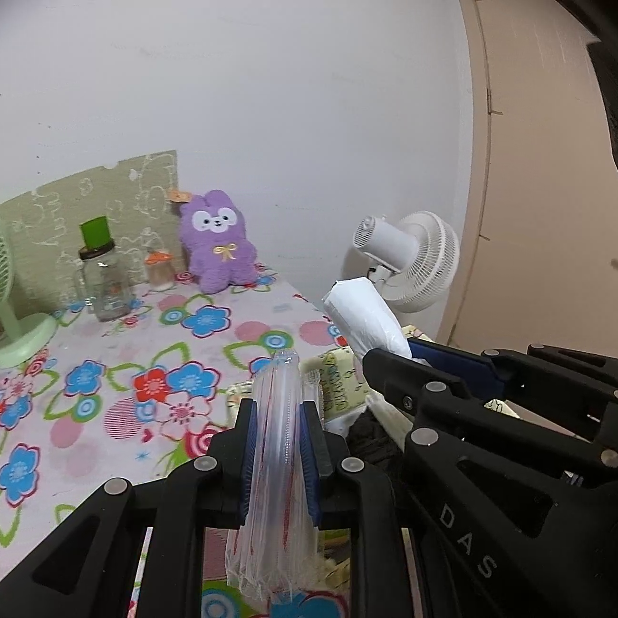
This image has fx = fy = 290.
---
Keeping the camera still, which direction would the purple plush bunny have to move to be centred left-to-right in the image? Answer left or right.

right

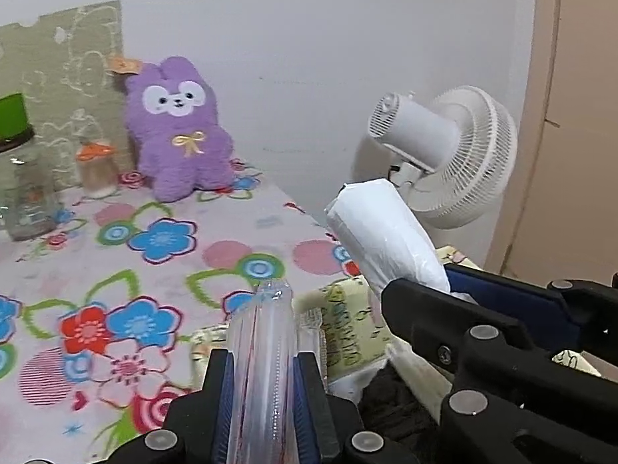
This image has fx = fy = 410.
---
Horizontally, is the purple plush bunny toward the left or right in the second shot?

left

